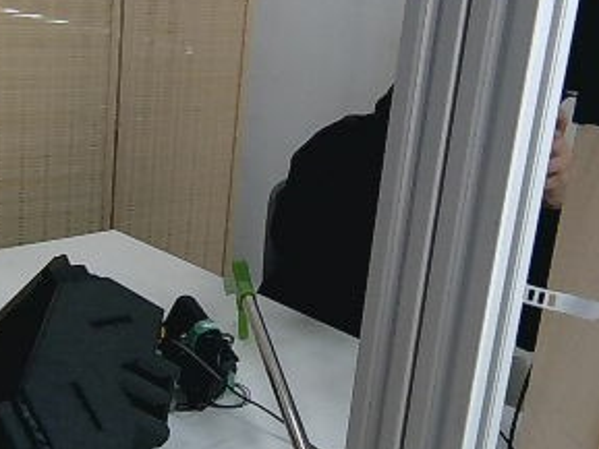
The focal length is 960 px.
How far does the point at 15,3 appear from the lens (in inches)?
85.25

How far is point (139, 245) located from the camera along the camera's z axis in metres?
1.698

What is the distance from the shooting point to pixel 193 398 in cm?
113.7

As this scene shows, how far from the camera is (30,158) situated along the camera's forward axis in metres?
2.290

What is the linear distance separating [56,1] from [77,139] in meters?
0.339

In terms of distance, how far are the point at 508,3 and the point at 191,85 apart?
7.233 feet

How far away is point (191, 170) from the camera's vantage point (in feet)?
8.501

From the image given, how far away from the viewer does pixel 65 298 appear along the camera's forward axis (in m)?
0.947

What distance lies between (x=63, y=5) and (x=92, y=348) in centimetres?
150.6

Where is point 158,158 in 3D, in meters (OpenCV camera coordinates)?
(-0.372, -0.175, 2.516)

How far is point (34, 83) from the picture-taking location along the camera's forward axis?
2247 mm

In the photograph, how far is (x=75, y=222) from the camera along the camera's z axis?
2418 mm

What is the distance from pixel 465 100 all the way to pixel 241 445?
770 millimetres

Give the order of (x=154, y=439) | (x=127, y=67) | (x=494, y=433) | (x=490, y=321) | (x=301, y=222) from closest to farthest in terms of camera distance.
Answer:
(x=490, y=321) < (x=494, y=433) < (x=154, y=439) < (x=301, y=222) < (x=127, y=67)

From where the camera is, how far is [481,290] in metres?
0.383

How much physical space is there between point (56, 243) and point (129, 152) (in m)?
0.823

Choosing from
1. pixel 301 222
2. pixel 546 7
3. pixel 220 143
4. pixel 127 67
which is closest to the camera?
pixel 546 7

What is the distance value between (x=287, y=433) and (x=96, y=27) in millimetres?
1478

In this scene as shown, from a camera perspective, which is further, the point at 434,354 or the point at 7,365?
the point at 7,365

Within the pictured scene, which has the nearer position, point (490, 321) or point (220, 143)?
point (490, 321)

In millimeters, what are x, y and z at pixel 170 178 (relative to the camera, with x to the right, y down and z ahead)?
(-345, -122, 2557)

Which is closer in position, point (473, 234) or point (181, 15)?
point (473, 234)

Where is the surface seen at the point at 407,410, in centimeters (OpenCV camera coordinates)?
(4.7, 8.2, 41.9)
